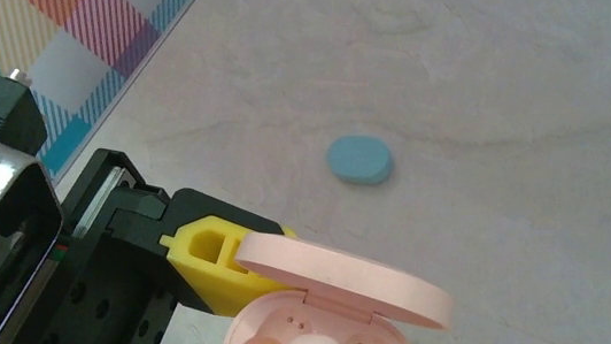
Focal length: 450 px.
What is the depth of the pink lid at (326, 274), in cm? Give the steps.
True size ≈ 5.4 cm
Opposite edges: (239, 248), (450, 312)
Size in pixels = √((450 − 239)² + (312 − 248)²) = 220 px
Distance from the camera = focal length × true size ÷ size in pixels = 450 × 5.4 ÷ 220 = 11.0 cm
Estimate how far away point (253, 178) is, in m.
0.475
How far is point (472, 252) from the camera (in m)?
0.367
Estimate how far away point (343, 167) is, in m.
0.410
